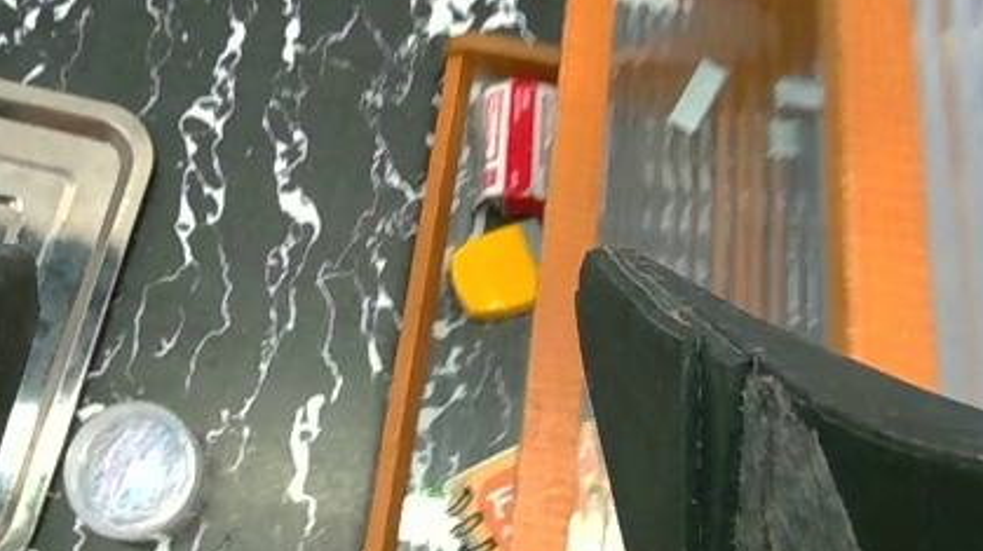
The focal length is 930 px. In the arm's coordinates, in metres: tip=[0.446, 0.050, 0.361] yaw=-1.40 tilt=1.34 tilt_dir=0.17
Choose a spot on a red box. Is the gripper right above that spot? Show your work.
Red box: at (519, 109)
Going straight down, the gripper lands at: (309, 499)
Error right in the image: about 0.112 m
Error up in the image: about 0.197 m
Image right, in the arm's axes = (cos(yaw), sin(yaw)) = (cos(-1.40), sin(-1.40)) = (0.170, -0.985)
Image up, in the arm's axes = (-sin(yaw), cos(yaw)) = (0.985, 0.170)
Move = error right * image right + error up * image up = 0.112 * (0.170, -0.985) + 0.197 * (0.985, 0.170) = (0.213, -0.077) m
Goal = tip + move = (0.446, 0.050) + (0.213, -0.077) = (0.659, -0.027) m
Distance to move = sqrt(0.213^2 + (-0.077)^2) = 0.226 m
Lined up (within 0.02 m)? 0.226 >= 0.02, so no
